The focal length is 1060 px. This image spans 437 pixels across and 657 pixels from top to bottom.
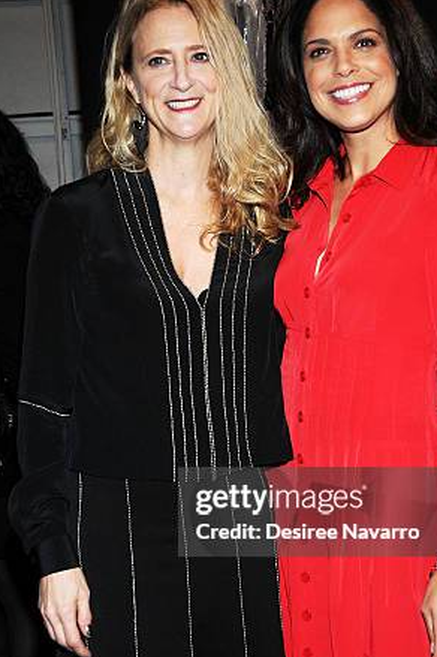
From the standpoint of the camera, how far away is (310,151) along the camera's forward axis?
2045 millimetres

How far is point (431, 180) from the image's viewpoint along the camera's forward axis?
69.6 inches

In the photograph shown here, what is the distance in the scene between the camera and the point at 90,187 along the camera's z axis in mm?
1848

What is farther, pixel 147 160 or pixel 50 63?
pixel 50 63

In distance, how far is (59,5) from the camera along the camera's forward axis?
4056 mm

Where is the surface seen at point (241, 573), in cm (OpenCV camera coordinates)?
(4, 41, 175)

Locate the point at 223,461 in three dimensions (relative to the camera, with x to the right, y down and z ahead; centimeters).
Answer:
(1, 22, 174)

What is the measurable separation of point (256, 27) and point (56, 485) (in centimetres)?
106

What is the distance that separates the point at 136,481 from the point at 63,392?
0.63ft

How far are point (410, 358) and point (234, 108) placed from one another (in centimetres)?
54

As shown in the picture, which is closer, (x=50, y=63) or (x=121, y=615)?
(x=121, y=615)

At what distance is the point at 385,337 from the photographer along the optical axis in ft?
5.76

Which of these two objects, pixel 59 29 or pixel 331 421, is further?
pixel 59 29

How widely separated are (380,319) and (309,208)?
308mm

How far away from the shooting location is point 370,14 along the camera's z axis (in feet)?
6.23

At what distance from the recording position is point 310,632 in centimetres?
182

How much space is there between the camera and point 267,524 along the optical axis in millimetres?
1785

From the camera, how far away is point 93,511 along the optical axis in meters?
1.73

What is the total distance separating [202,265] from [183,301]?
97 millimetres

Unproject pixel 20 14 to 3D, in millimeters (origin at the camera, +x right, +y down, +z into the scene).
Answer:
(-756, -1198, 4115)

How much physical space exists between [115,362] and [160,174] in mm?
375
